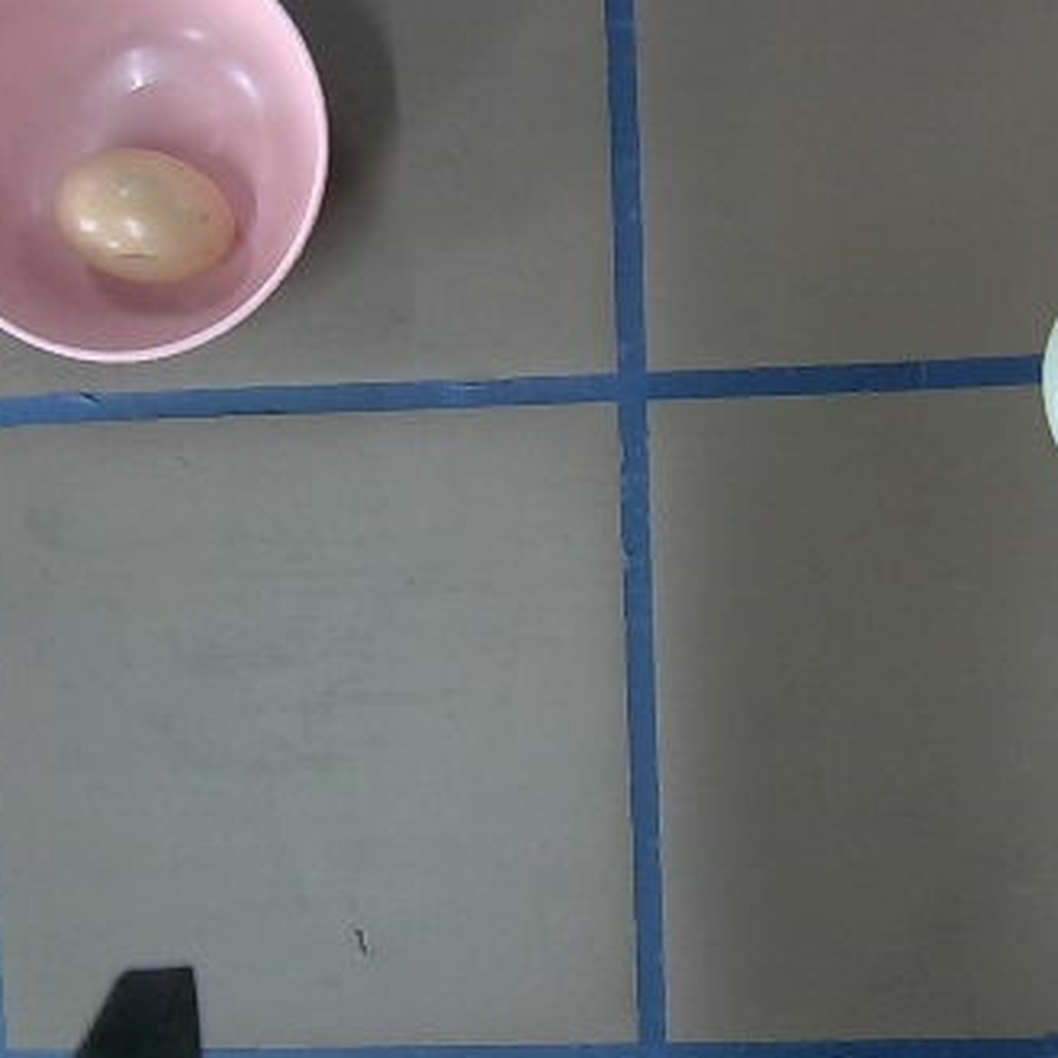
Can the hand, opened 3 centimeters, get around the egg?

no

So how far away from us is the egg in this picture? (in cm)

Estimated at 47.4 centimeters.

